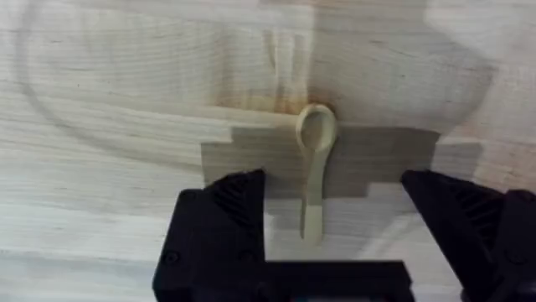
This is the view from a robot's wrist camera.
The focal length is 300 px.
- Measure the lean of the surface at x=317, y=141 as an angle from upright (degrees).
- about 86 degrees
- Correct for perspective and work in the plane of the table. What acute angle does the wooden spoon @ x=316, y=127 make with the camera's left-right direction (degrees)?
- about 85 degrees
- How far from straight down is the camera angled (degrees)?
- about 27 degrees
